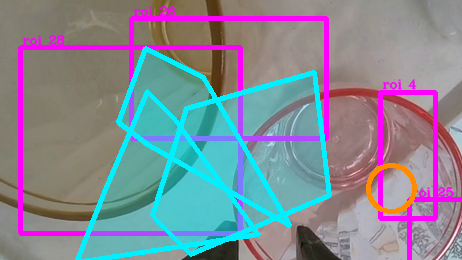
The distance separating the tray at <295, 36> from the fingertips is 110mm.
